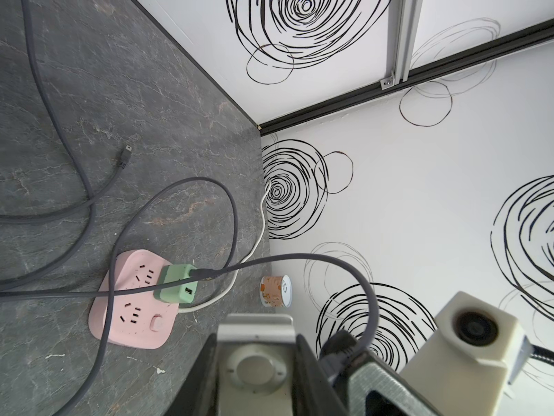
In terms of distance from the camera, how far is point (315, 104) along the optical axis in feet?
2.46

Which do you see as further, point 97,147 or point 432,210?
point 432,210

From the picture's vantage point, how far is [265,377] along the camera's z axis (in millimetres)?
79

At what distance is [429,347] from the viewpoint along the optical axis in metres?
0.16

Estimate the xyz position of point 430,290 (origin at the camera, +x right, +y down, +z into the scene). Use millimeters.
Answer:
(373, 190, 605)

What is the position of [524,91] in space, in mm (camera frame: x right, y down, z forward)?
(571, -253, 599)

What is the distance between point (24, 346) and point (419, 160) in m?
0.79

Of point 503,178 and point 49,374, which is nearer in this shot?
point 49,374

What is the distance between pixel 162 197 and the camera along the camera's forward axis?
346 millimetres

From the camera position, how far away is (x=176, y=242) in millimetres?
360

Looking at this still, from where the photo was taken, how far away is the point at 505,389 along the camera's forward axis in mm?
141

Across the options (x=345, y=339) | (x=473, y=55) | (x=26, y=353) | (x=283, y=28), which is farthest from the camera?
(x=473, y=55)

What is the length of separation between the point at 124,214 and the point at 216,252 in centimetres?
20.4

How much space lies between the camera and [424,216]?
63.1 centimetres

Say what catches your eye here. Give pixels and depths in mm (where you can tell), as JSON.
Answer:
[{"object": "pink square power strip", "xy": [131, 299], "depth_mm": 246}, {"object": "grey round charging cable", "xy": [305, 257]}, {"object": "green plug-in adapter", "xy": [178, 288], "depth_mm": 263}]

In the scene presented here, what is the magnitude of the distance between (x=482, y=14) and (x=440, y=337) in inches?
26.46

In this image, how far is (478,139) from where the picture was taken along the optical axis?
2.022 feet

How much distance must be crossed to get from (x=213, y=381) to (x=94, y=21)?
0.41 meters
